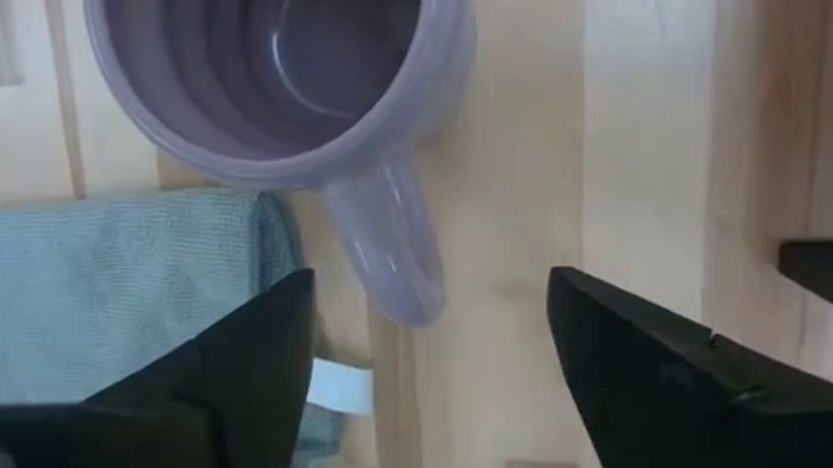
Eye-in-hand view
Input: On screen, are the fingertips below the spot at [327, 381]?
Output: no
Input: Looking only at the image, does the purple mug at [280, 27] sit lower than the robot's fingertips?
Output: no
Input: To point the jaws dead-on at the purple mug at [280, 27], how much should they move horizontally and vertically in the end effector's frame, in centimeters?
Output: left: 4.9cm, up: 4.1cm
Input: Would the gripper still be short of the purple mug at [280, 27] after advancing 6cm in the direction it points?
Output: yes
